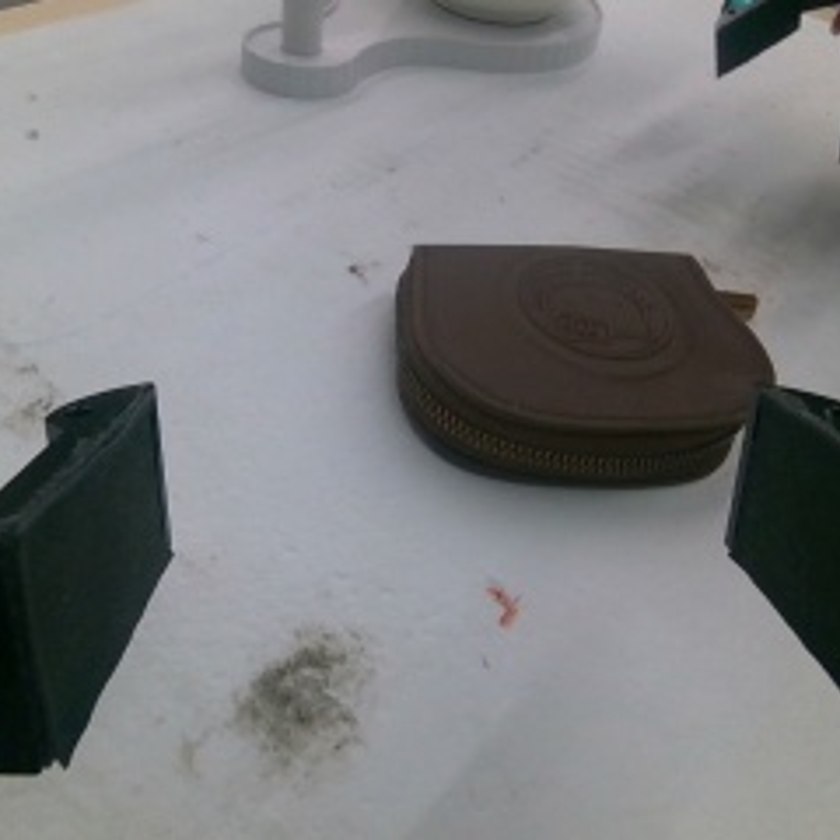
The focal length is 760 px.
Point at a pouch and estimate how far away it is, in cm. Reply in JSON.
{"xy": [579, 362], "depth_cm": 20.9}
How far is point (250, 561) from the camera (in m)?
0.182
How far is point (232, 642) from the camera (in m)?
0.168
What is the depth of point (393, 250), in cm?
28.2
